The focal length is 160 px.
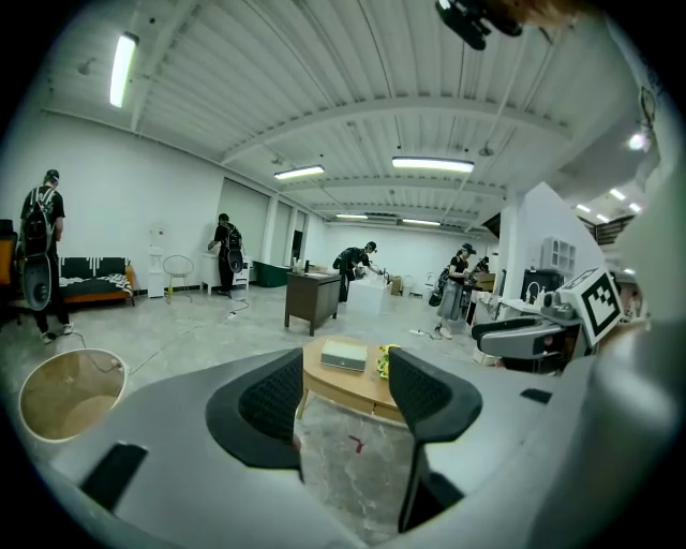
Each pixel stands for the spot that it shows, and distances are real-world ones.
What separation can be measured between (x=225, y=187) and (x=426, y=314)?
5.659 m

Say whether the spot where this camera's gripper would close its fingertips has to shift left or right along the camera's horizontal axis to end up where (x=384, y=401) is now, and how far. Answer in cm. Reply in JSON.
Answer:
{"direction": "right", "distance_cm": 15.1}

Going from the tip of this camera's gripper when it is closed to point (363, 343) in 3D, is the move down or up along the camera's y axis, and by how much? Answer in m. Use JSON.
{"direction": "down", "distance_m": 0.459}

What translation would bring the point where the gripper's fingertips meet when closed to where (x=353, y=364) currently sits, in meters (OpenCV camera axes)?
(0.021, 0.440, 0.677)

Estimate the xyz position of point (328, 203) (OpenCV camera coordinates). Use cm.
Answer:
(-66.8, -237.9, 533.9)

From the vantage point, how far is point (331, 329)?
2257 millimetres

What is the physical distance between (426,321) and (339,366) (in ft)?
9.471

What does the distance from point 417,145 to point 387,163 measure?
75.8cm

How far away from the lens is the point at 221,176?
275.0 centimetres

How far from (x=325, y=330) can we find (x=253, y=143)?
323.5 centimetres

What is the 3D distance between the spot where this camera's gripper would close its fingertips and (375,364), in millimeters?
907

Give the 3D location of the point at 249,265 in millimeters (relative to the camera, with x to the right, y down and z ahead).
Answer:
(-2401, -147, 3572)

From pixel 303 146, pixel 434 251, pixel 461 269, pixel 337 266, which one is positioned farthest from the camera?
pixel 434 251

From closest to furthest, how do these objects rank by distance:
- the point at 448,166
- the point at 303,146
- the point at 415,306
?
the point at 448,166, the point at 303,146, the point at 415,306

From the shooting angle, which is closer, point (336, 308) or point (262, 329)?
point (262, 329)

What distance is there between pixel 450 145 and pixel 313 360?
3039mm

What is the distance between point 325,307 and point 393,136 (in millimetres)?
2675

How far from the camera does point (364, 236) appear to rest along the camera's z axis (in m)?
5.419

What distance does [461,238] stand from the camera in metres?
4.742

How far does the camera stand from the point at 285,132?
5.773 feet

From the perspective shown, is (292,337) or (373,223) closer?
(292,337)

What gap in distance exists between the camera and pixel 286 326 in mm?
2108

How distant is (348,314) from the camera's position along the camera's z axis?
9.866ft

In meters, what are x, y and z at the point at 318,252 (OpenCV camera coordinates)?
(-1.026, -0.674, 5.652)

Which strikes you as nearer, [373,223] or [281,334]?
[281,334]

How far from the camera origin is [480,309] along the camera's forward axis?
7.617 ft

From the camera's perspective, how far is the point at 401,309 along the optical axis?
3.866 metres
